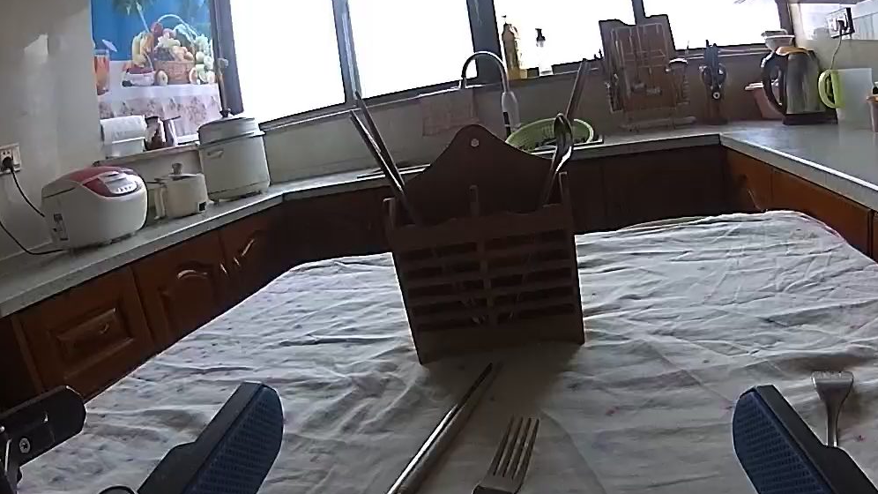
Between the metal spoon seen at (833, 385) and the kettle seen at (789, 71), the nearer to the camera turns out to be the metal spoon.
